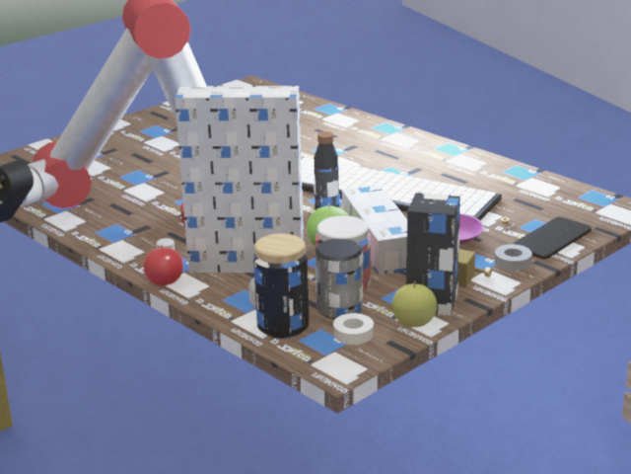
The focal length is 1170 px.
What's the depth of the phone @ [553, 237] in this frame?
2.06 metres.
Of the surface at [341, 45] and the surface at [165, 219], which lies nearer to the camera?
The surface at [165, 219].
How far is the jar @ [281, 285] from where the picture was taken?
1.74 metres.
Check which of the surface at [413, 26] and the box @ [380, 226] is farther from the camera.
The surface at [413, 26].
